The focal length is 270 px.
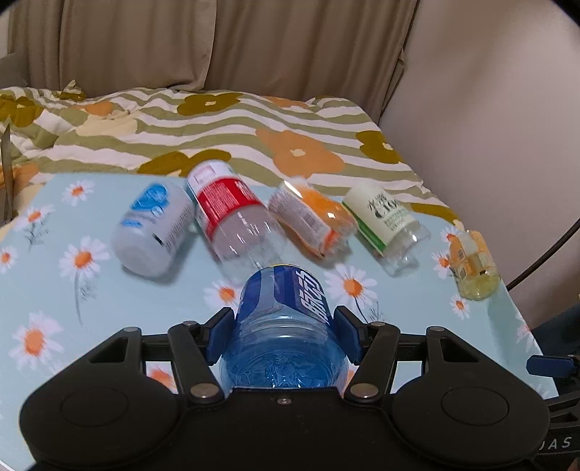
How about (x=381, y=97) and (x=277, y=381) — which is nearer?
(x=277, y=381)

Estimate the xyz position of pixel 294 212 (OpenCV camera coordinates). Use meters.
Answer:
(0.010, -0.040, 0.271)

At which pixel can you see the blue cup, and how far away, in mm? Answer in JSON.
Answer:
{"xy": [285, 326], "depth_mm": 117}

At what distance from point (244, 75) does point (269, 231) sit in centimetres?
127.9

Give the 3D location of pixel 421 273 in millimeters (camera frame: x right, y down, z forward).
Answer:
(175, 28, 313)

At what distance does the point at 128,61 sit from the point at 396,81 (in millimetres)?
1347

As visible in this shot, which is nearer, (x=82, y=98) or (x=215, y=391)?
(x=215, y=391)

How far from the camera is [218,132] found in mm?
746

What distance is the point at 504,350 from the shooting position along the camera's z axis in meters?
0.238

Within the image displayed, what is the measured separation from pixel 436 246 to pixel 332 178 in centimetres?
45.0

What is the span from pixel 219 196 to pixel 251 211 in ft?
0.114

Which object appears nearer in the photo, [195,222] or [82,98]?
[195,222]

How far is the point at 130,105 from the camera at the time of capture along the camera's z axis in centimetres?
85.7

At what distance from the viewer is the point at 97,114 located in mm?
715

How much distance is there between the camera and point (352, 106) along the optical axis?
1137mm

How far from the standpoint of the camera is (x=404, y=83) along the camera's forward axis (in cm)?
105.1

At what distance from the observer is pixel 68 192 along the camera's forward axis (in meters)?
0.275

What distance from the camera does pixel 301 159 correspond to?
784mm
